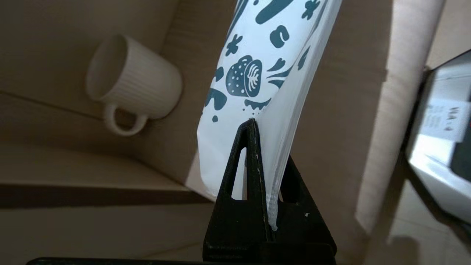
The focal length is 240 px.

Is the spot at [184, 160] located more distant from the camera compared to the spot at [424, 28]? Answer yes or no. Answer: yes
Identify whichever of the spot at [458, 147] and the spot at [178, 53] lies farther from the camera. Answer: the spot at [458, 147]
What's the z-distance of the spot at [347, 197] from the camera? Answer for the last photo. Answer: 21.6 cm
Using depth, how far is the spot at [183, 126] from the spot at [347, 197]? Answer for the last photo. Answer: 22.0 cm
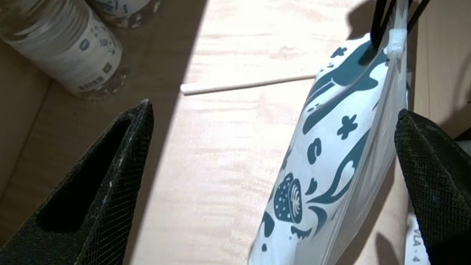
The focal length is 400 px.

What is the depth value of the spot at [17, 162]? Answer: 38.9 cm
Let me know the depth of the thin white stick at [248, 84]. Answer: 35.9 cm
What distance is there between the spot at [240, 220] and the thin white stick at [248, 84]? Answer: 12.2 cm
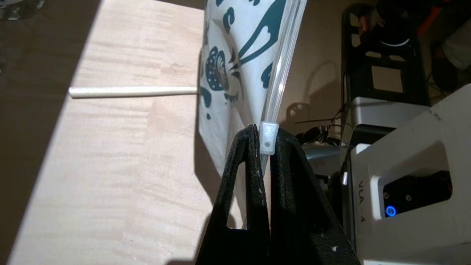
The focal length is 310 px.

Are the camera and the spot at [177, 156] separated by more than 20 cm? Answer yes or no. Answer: yes
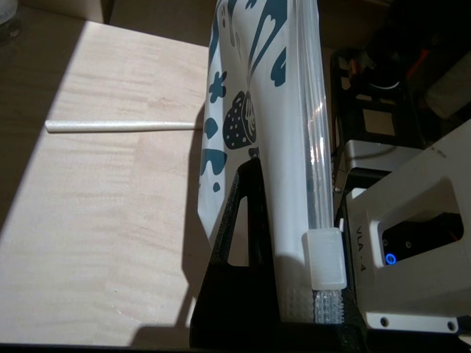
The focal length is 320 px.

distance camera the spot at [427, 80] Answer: 148.2 cm
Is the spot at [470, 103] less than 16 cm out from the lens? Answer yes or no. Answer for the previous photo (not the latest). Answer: no
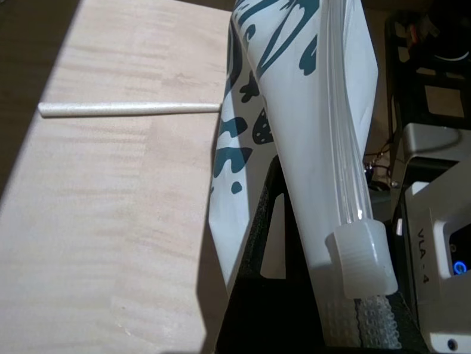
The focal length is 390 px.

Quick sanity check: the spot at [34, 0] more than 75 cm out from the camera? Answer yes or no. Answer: no
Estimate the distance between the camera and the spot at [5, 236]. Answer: 24.5 cm
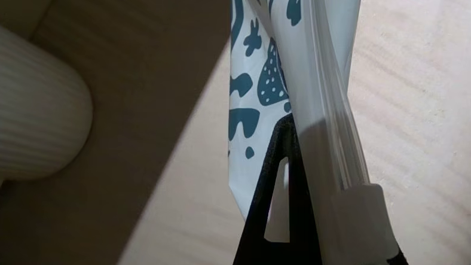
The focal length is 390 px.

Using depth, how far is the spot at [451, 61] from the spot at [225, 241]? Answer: 18.6 cm
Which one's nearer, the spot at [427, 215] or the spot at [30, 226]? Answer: the spot at [427, 215]
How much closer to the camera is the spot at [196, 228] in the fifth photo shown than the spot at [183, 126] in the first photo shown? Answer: 6.9 cm
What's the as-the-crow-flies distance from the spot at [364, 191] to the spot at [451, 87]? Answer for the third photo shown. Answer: 121.7 cm
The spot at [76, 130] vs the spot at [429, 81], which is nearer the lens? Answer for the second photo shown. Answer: the spot at [76, 130]
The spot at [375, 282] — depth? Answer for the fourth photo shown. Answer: 39.6 cm
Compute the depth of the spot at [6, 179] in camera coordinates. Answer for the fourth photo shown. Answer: 24.1 cm
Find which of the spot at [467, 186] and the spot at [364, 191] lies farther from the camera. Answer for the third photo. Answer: the spot at [364, 191]
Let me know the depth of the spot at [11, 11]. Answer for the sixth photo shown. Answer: 29.6 cm
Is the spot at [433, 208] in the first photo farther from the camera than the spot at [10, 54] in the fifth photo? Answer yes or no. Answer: yes
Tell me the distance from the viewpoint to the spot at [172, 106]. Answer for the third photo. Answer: 30.4 cm
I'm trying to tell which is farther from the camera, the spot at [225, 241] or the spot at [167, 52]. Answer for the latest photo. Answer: the spot at [167, 52]
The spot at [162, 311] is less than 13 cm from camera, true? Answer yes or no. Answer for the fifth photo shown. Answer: no
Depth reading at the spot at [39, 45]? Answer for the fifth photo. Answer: 30.6 cm
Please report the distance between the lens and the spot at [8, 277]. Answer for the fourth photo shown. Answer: 21.3 cm
